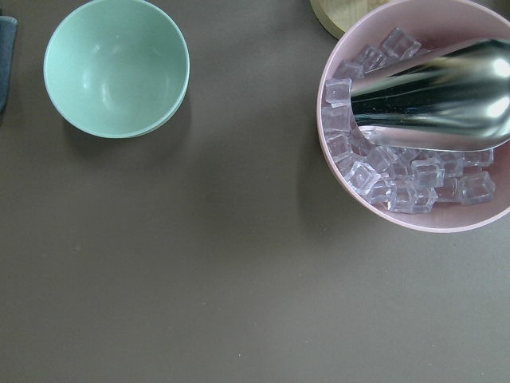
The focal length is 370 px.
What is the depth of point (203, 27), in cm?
40.3
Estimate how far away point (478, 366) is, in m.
0.38
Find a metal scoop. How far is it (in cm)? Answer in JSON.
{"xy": [440, 100], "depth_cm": 29.4}
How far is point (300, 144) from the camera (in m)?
0.40
